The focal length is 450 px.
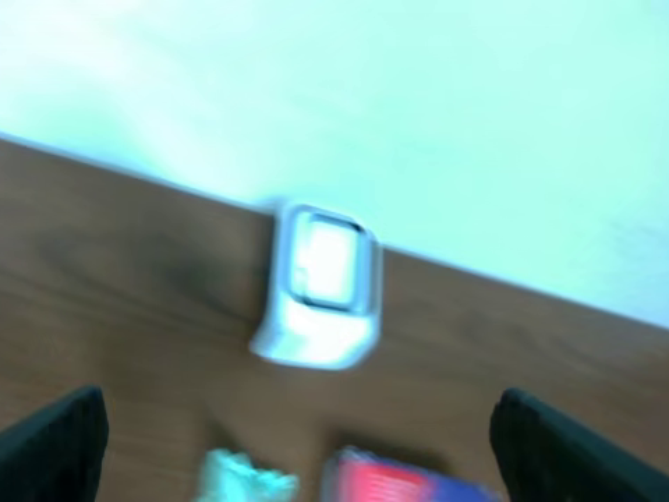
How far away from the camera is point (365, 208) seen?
18.84 inches

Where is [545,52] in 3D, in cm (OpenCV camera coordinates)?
(16.0, -15.1, 35.6)

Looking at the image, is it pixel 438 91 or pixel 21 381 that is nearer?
pixel 21 381

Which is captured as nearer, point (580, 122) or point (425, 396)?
point (580, 122)

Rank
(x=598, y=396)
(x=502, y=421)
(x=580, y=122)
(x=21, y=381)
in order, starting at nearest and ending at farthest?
1. (x=502, y=421)
2. (x=21, y=381)
3. (x=580, y=122)
4. (x=598, y=396)

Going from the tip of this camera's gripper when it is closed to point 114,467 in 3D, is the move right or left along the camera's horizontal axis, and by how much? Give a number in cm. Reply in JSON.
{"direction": "left", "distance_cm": 13.9}

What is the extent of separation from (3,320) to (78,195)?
127 mm

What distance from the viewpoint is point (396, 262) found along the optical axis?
55.0cm

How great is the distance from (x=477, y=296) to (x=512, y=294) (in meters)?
0.073

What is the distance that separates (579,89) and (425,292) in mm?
260

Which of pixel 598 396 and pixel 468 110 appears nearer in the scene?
pixel 468 110

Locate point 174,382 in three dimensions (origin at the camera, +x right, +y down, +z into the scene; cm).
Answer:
(-12.4, 10.2, 34.1)

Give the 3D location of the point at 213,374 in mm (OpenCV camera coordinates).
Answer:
(-98, 100, 361)

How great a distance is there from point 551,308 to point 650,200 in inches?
8.30

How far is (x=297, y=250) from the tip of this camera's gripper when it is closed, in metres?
0.277

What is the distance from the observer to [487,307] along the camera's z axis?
593 mm

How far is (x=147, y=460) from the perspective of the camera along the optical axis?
11.93 inches

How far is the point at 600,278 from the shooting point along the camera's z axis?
63.9 centimetres

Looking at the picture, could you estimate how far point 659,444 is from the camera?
2.023ft

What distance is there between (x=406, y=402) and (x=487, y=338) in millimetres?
167

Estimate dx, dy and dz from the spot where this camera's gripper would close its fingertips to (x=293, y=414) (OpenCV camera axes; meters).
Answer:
(-0.026, 0.104, 0.283)

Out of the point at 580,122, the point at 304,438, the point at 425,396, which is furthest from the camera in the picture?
the point at 425,396

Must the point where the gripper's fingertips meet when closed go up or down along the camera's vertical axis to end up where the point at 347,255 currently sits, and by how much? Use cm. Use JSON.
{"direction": "up", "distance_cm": 3.0}

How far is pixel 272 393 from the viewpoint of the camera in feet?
1.240

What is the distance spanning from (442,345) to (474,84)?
27.8cm

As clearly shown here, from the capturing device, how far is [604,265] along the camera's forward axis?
0.614m

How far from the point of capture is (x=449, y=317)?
0.545m
